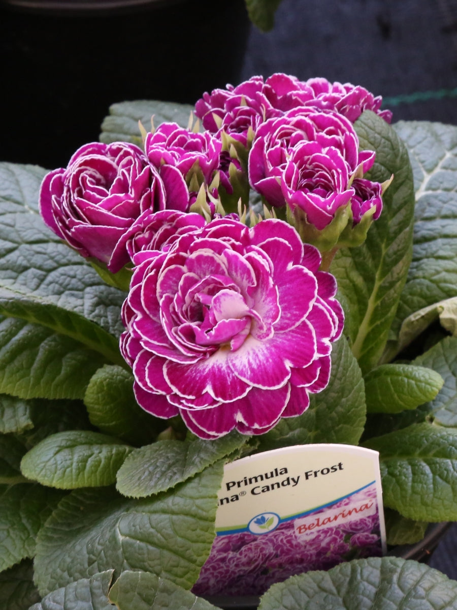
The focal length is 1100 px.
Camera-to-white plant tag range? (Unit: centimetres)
From the lens, the white plant tag is about 27.0 cm away.

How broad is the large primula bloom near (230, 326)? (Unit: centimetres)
The real-world width of the large primula bloom near (230, 326) is close to 4.8 cm.

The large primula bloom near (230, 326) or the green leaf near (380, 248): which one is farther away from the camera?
Of the large primula bloom near (230, 326) and the green leaf near (380, 248), the more remote from the camera is the green leaf.

